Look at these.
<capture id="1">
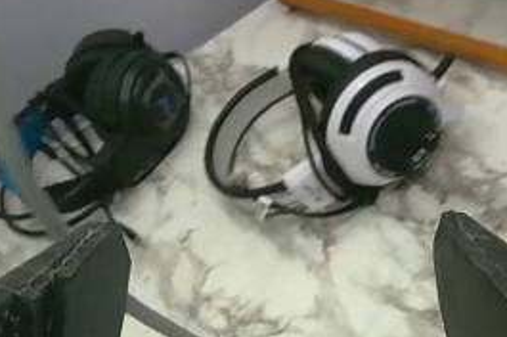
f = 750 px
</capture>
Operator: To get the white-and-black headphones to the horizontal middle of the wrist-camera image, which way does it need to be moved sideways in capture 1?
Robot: Left
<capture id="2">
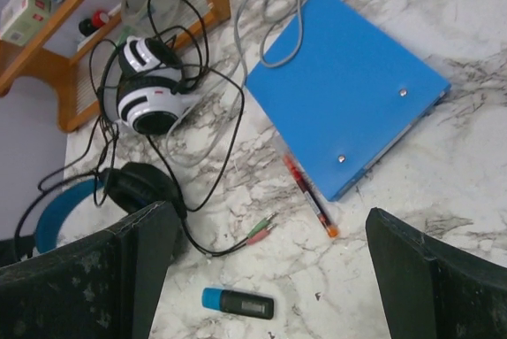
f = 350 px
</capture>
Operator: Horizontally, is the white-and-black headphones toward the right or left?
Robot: Left
